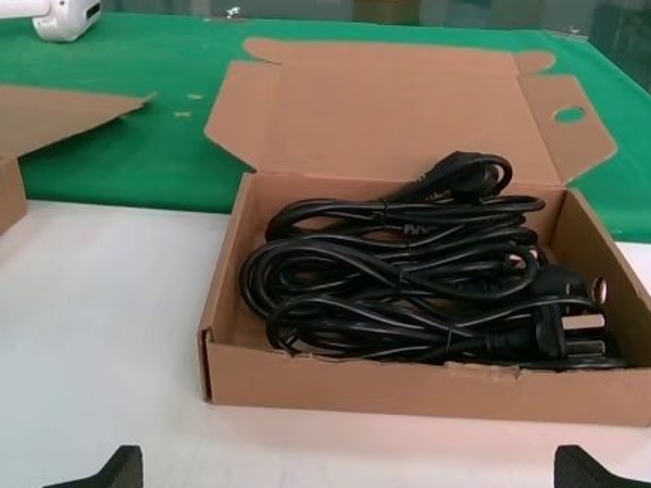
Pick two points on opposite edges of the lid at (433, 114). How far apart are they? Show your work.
Physical size ≈ 32.2 cm
Endpoints: (215, 103), (603, 123)
Apparent size = √((603 − 215)² + (123 − 103)²) = 389 px
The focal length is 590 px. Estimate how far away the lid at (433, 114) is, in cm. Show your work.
Depth = focal length × physical size ÷ apparent size = 590 × 32.2 ÷ 389 = 48.8 cm
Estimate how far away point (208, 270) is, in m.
0.42
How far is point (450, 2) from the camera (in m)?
3.95
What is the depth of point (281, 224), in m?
0.42
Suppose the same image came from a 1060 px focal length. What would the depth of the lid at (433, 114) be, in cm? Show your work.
Depth = focal length × physical size ÷ apparent size = 1060 × 32.2 ÷ 389 = 87.7 cm
